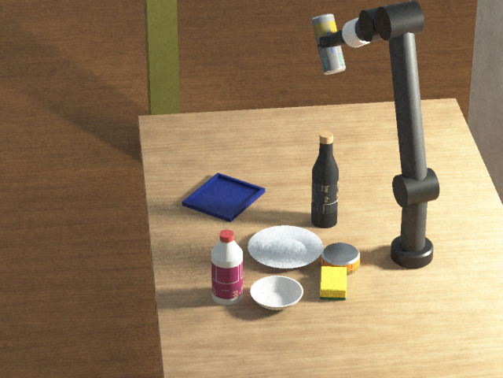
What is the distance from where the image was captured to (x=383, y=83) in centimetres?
581.2

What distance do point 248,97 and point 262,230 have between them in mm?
2129

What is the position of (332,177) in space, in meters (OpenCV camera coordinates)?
(0.182, -0.025, 3.602)

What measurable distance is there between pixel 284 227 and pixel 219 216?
0.160 m

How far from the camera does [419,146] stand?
134.77 inches

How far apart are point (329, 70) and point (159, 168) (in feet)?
1.617

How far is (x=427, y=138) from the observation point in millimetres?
4006

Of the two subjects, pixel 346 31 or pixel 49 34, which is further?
pixel 49 34

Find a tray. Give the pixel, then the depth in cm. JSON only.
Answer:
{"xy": [223, 197], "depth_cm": 377.7}

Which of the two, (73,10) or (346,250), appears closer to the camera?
(346,250)

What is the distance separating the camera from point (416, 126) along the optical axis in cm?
341.0

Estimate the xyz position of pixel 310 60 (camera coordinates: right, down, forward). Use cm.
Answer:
(21.7, -47.5, 596.1)

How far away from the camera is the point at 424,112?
13.516 feet

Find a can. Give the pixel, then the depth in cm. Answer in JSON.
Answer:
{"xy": [341, 257], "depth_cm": 351.3}

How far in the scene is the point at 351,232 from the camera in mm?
3656

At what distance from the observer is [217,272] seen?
3.389 metres

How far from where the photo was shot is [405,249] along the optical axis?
353.5 centimetres

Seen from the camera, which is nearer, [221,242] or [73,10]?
[221,242]

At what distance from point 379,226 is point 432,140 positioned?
0.414 m
